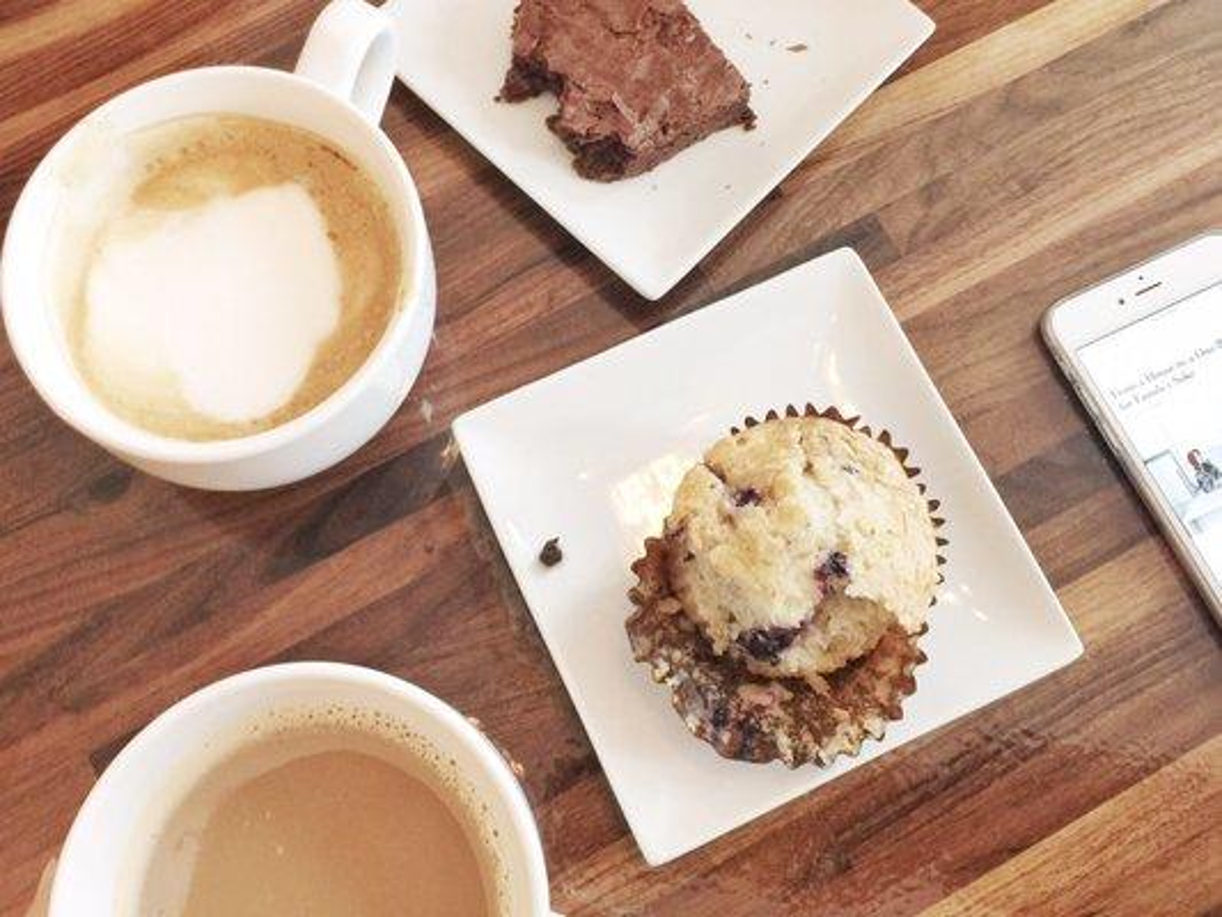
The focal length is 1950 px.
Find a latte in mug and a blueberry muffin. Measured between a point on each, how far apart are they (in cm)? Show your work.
Latte in mug: pixel (324, 831), depth ≈ 53.7 cm
Blueberry muffin: pixel (789, 588), depth ≈ 55.9 cm
Offset across the image ≈ 14.6 cm
Depth offset = 55.9 − 53.7 = 2.2 cm
Straight-line distance = √(offset across the image² + depth offset²) = √(14.6² + 2.2²) = 14.8 cm
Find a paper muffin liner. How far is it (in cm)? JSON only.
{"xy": [787, 698], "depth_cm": 56.7}
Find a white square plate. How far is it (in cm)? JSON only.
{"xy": [624, 494], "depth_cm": 61.4}
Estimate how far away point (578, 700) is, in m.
0.590
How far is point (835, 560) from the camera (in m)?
0.559
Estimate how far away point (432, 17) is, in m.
0.641
